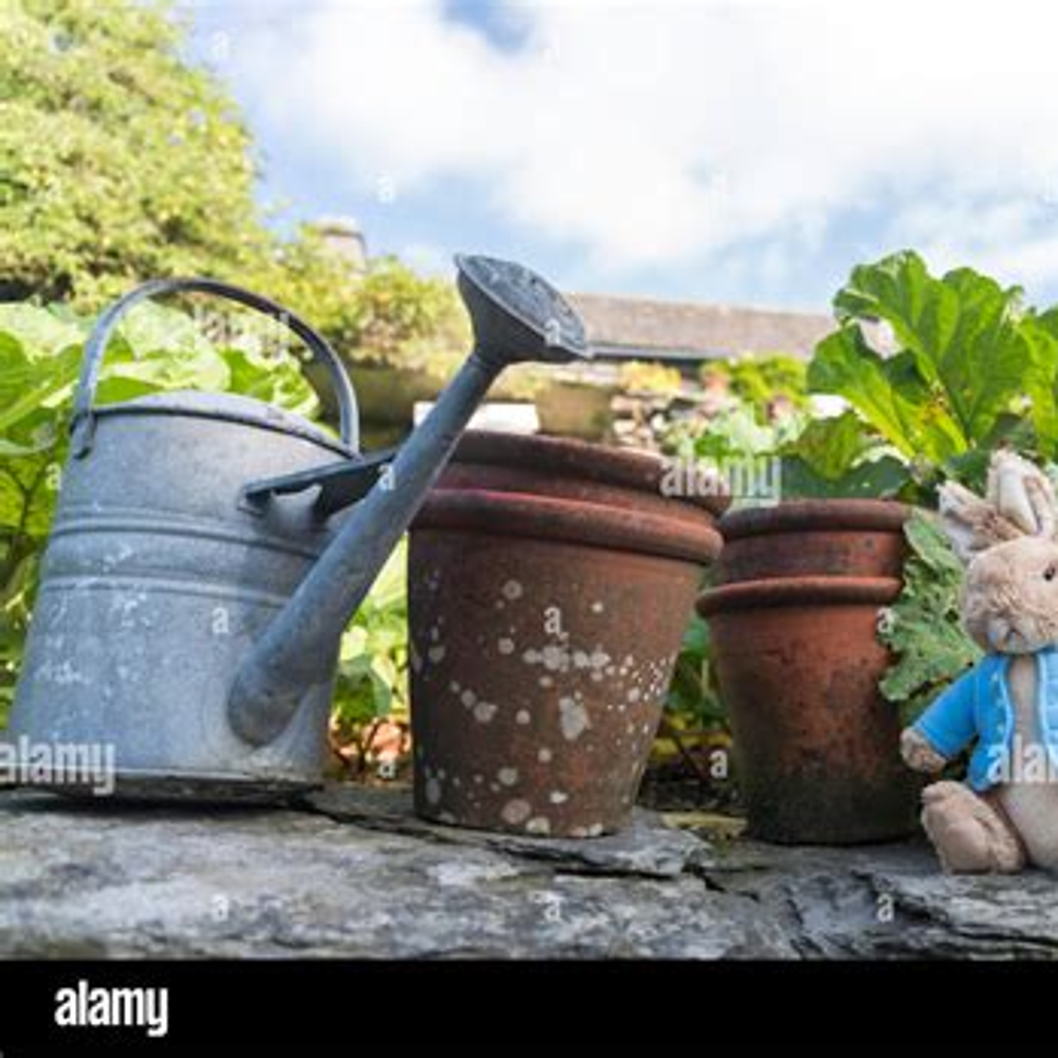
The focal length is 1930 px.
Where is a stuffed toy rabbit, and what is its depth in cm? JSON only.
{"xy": [1041, 706], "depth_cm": 107.8}
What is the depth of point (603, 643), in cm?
109.3
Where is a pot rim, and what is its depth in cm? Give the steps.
Position in the image: (567, 524)
Edges: (424, 506), (722, 542)
Span in the image = √((722 - 424)² + (542 - 506)²) = 300 px
Physical span ≈ 16.8 cm
Distance = focal length × physical span / span in the image = 1930 × 16.8 / 300 = 108.1 cm
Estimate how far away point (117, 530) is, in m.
1.071
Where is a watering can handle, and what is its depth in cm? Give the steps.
Position in the image: (220, 293)
Edges: (86, 351), (338, 357)
Span in the image = √((338 - 86)² + (357 - 351)²) = 252 px
Physical span ≈ 14.4 cm
Distance = focal length × physical span / span in the image = 1930 × 14.4 / 252 = 110.3 cm
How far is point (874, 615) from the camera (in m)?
1.201
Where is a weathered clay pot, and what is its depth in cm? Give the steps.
Position in the image: (545, 630)
Edges: (509, 831), (579, 442)
Span in the image = √((579 - 509)² + (831 - 442)²) = 395 px
Physical span ≈ 22.3 cm
Distance = focal length × physical span / span in the image = 1930 × 22.3 / 395 = 109.0 cm
